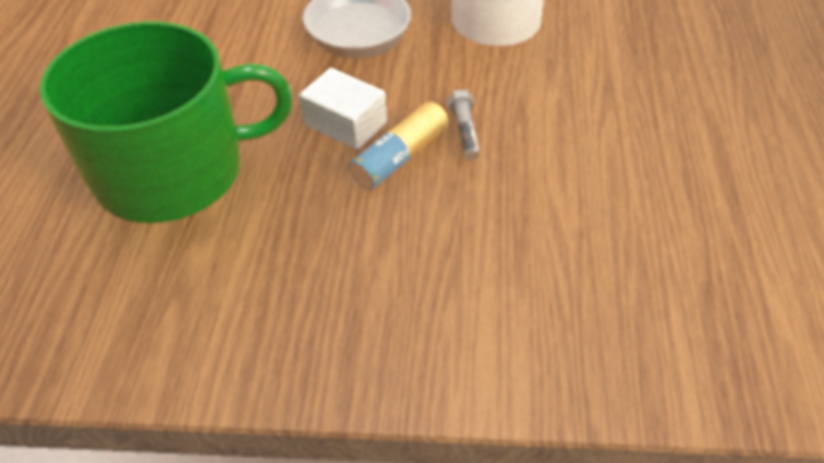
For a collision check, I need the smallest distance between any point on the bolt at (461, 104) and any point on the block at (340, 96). Approx. 4 centimeters
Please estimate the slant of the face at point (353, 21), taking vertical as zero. Approx. 90 deg
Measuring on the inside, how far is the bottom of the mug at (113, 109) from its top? Approx. 7 centimeters
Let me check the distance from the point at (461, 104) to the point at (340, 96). Approx. 8 centimeters
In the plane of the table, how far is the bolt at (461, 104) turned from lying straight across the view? Approx. 84 deg
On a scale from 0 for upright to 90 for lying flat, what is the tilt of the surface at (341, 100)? Approx. 89 deg
